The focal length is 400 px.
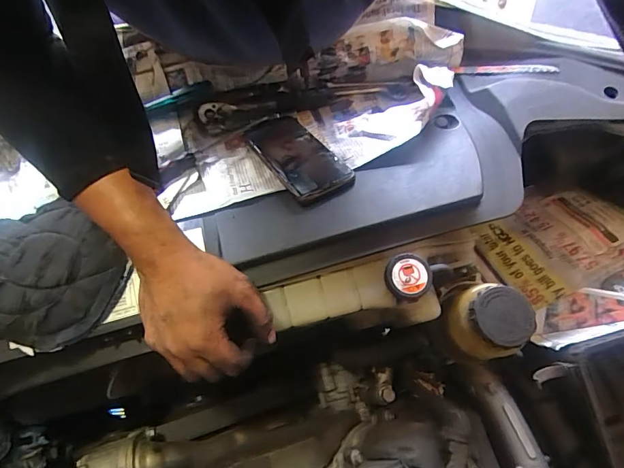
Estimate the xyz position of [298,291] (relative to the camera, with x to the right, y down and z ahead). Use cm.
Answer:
(-1.5, 6.4, 44.6)

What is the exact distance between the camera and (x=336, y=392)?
0.59 metres

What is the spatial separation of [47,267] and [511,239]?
2.210ft

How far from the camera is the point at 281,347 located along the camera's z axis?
701mm

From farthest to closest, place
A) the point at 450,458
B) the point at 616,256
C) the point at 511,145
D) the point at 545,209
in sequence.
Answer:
the point at 545,209, the point at 616,256, the point at 511,145, the point at 450,458

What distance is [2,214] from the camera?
50.5cm

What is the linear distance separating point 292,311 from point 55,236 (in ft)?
0.93

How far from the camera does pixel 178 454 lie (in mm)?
513

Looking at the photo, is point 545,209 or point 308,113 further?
point 545,209

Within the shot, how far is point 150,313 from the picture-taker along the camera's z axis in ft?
1.29

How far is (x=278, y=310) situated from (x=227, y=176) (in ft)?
0.60

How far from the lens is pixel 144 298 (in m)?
0.40

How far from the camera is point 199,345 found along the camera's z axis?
0.37m

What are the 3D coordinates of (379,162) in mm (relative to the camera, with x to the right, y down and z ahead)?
(84, -90, 504)

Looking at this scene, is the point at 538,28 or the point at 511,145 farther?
the point at 538,28

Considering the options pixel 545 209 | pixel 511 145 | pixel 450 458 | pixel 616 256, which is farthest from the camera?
pixel 545 209

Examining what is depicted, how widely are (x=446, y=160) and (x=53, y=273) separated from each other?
46.6 centimetres

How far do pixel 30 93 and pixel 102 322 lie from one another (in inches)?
9.32

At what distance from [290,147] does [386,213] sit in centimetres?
16.8

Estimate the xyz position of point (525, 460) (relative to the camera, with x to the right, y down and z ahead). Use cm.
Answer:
(28.3, 30.0, 53.6)

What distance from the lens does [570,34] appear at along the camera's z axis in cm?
57.8

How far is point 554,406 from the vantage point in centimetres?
59.3

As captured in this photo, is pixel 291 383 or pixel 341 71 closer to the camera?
pixel 341 71
